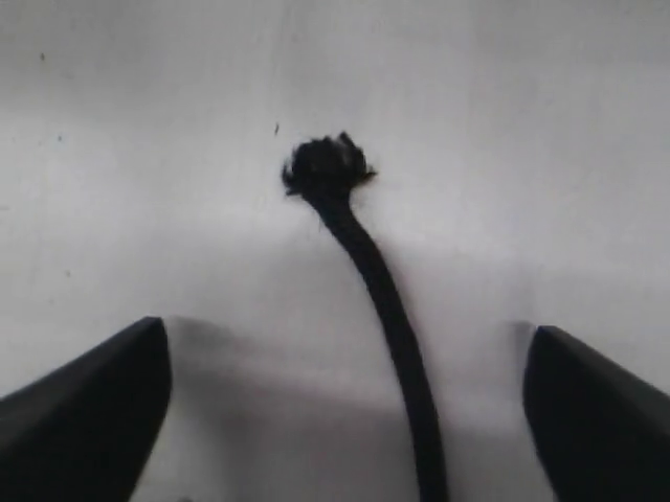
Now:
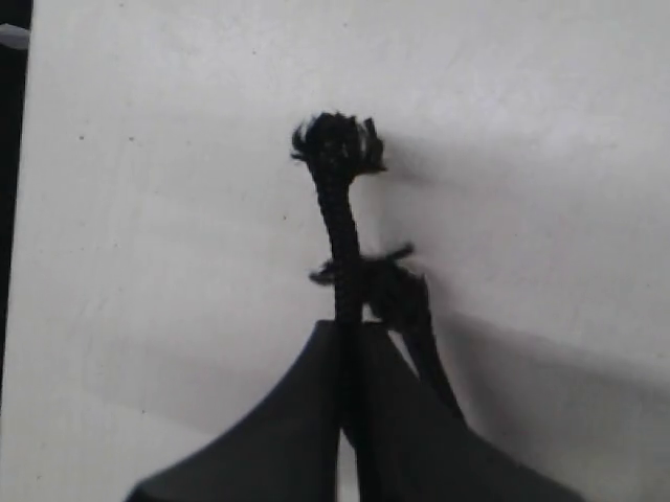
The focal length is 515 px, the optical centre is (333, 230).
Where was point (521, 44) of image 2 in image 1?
[251, 314]
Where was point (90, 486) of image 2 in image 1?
out of view
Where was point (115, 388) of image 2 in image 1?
out of view
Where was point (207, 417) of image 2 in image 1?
out of view
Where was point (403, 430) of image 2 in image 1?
on the gripper
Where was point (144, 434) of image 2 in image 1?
out of view
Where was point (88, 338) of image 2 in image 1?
out of view
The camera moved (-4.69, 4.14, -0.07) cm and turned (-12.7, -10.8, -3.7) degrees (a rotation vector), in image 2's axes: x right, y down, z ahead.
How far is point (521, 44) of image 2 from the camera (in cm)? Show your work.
In image 1: (251, 314)
Lens distortion: small
With the camera's turn undone = (251, 314) rotated by (12.7, 10.8, 3.7) degrees = (348, 196)
Shift in x = 348 - 521 = -173 px
Pixels from centre = 348 - 333 = 15 px
Depth = (focal length × move right - pixels from centre × move ahead) / shift = (515 × (-4.69) - 15 × (-0.07)) / (-173) = (-2415.35 - (-1.05)) / (-173) = -2414.3 / (-173) = 14.0 cm
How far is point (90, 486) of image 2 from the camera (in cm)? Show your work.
In image 1: out of view, so can't triangulate
Depth ≈ 19.2 cm
